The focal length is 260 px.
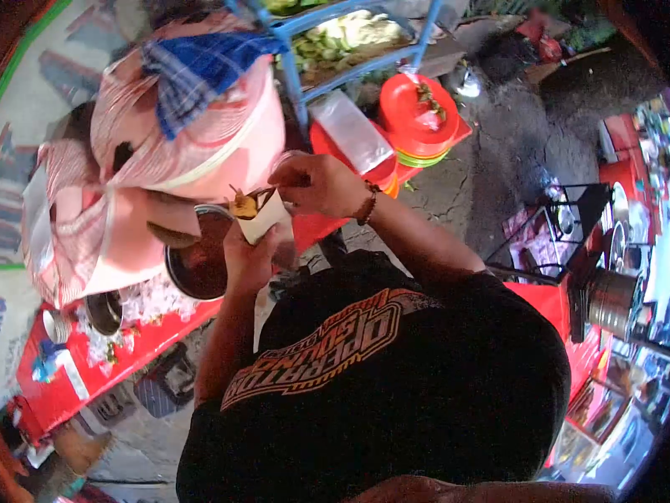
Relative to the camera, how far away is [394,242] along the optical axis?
362 millimetres

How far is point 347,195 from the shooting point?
334 mm

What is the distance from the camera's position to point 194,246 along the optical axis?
605mm

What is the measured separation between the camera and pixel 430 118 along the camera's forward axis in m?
0.54

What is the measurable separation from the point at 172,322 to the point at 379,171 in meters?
0.84

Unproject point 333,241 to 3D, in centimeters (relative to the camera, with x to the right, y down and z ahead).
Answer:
(-0.9, -5.5, 142.6)

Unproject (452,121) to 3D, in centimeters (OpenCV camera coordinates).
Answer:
(36.5, -38.6, 64.6)

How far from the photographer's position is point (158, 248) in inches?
20.52

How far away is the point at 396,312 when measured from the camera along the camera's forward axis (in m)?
0.25

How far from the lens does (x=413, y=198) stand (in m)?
1.40

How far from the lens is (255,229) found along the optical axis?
340 mm

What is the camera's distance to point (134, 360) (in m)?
0.69

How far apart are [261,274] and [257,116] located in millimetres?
243

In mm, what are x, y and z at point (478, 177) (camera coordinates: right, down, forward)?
(962, -484, 1467)

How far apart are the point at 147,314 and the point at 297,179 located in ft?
2.16

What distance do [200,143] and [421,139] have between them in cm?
57.2
